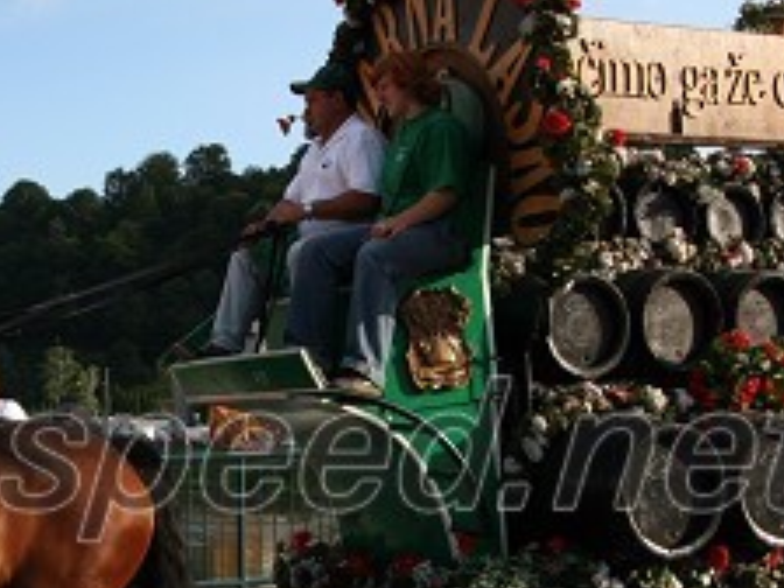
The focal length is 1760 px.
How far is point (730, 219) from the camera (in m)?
7.809
